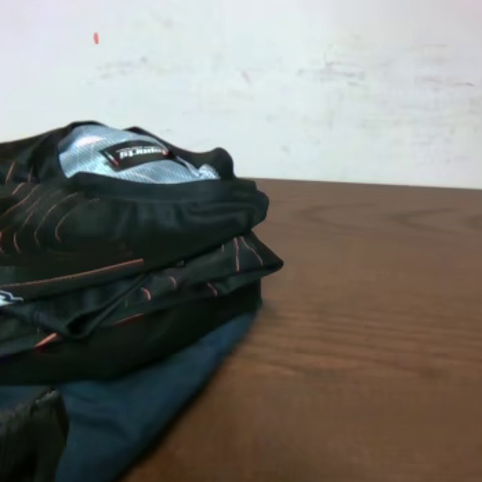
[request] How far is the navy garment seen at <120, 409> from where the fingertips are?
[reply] About 6.7 in.
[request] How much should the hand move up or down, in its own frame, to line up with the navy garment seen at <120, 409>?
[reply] Down: 4.2 in.
